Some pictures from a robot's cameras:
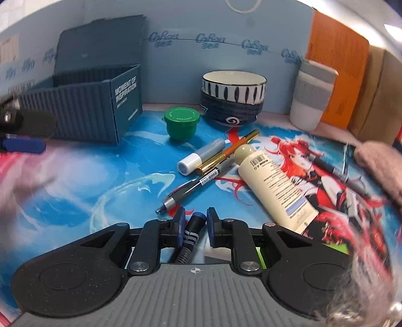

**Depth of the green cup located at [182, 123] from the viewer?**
231 millimeters

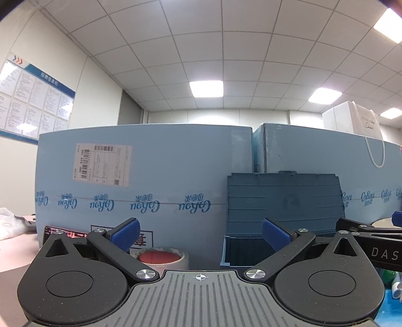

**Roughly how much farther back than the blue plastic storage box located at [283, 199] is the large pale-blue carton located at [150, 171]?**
46 millimeters

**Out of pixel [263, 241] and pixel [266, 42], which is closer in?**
Pixel [263, 241]

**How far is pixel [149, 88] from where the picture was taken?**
3124 millimeters

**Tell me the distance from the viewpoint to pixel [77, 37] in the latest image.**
1478 millimeters

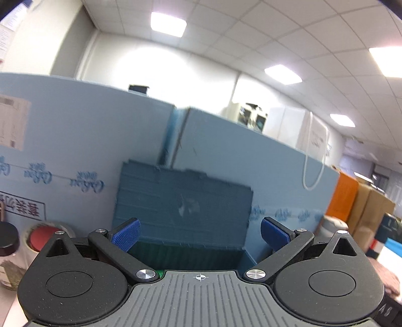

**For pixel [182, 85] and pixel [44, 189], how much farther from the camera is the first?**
3244 millimeters

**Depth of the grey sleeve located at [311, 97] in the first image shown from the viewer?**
291 millimeters

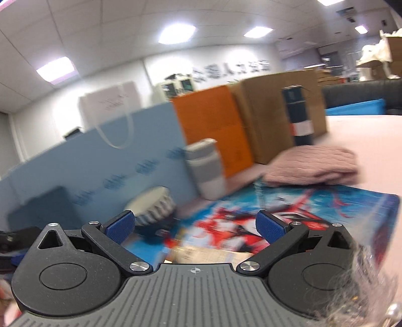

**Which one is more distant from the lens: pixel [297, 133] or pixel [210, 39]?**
Pixel [210, 39]

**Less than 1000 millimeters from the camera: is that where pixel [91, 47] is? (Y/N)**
N

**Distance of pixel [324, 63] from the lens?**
4652 millimeters

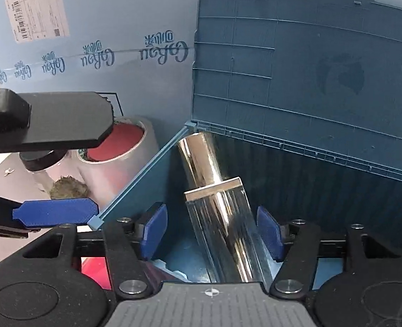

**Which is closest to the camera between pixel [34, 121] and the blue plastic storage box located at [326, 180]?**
Pixel [34, 121]

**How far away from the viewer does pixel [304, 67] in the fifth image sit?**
143 millimeters

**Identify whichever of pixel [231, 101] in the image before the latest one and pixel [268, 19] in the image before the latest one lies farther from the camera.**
Pixel [268, 19] in the image before the latest one

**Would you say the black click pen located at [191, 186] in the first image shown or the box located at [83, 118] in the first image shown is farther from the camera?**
The box

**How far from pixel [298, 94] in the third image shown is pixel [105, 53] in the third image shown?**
4309 millimeters

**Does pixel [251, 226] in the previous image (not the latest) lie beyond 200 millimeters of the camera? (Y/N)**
Y

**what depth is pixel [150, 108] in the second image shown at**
4009 millimeters

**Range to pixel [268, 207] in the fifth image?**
209 millimeters

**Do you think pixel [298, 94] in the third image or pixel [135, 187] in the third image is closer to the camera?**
Pixel [135, 187] in the third image

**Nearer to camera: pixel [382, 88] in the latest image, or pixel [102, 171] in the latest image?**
Pixel [382, 88] in the latest image

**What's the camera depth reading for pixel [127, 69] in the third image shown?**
3068 millimeters

